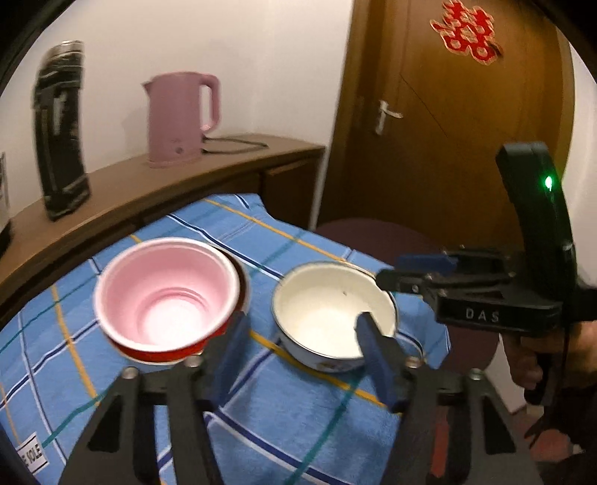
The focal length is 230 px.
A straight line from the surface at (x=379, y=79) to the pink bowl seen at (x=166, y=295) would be 1.045 m long.
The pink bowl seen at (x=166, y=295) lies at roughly 0.196 m from the camera.
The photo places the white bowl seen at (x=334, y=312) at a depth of 0.232 m.
